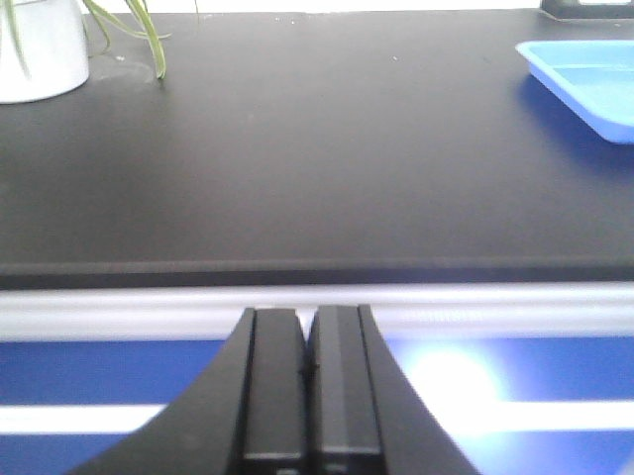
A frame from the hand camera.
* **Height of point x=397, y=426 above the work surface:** 146 mm.
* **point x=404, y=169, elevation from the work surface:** 0 mm.
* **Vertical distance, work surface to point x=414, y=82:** 0 mm.
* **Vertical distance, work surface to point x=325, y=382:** 140 mm.
